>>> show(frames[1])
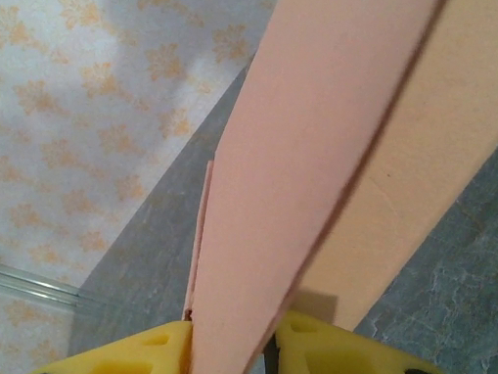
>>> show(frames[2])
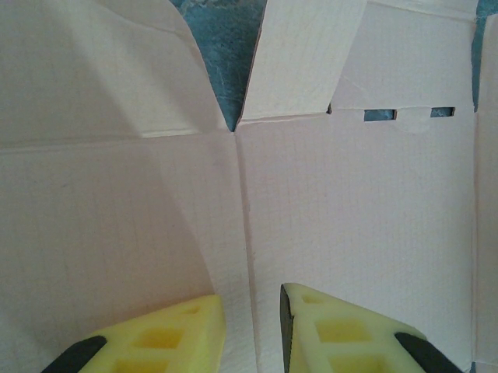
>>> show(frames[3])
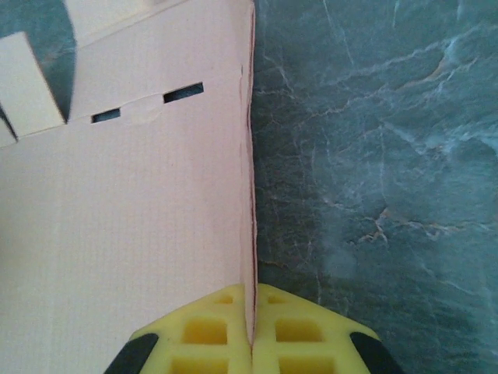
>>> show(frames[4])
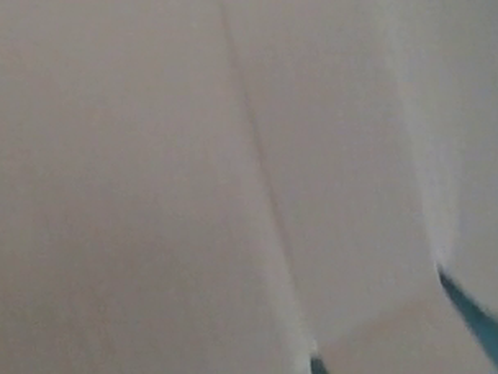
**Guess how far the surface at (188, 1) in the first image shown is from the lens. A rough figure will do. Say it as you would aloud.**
Nineteen inches.

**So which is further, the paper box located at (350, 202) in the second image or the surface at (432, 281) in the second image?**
The surface at (432, 281) in the second image.

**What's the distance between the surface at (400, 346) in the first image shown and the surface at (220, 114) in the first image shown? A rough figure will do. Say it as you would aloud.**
Sixteen inches.

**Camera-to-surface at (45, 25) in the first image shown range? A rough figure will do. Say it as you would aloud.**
Eighteen inches.

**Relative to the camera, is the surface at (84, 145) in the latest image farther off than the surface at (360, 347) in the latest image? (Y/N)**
N.

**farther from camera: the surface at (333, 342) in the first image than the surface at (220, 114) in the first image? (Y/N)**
N.

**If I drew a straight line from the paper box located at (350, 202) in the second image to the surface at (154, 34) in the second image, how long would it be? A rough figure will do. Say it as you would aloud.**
Four inches.

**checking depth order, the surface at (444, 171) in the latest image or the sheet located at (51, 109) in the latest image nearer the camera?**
The sheet located at (51, 109) in the latest image.

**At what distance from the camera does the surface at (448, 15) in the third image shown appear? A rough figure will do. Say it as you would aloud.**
Four inches.

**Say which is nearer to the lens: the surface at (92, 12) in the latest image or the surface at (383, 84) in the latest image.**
The surface at (92, 12) in the latest image.

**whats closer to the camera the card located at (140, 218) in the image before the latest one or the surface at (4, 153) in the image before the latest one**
The card located at (140, 218) in the image before the latest one.

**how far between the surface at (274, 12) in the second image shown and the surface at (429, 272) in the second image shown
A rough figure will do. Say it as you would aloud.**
Six inches.

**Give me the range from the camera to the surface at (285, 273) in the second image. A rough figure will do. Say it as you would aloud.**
Four inches.

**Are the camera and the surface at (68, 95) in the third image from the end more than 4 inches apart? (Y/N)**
N.

